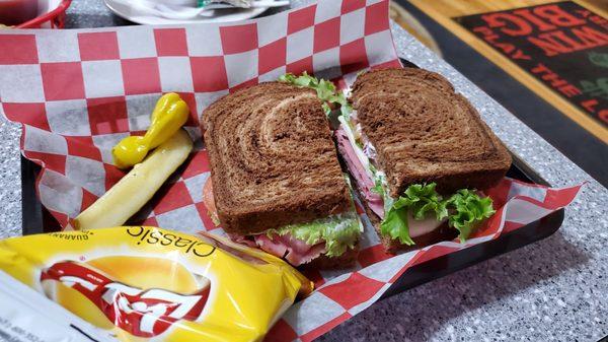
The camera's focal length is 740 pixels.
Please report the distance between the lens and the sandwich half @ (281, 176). 437 millimeters.
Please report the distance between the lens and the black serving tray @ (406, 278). 380 millimeters.
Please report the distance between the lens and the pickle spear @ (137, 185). 448 millimeters.
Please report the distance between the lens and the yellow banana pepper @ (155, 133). 466 millimeters.
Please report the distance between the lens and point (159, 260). 353 millimeters.
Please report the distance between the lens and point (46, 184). 425 millimeters.
